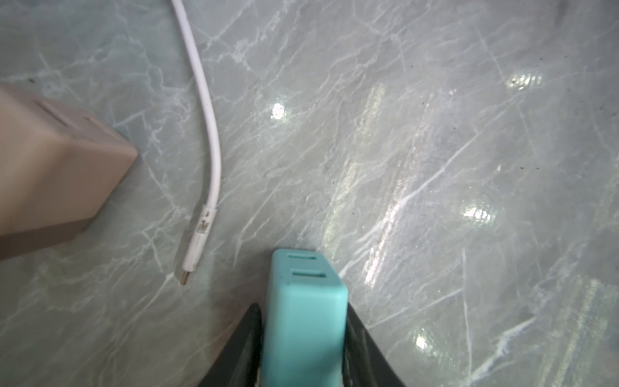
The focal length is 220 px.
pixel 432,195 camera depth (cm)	11
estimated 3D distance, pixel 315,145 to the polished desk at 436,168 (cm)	7
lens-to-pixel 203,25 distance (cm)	10
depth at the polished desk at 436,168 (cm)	11
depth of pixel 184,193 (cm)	10
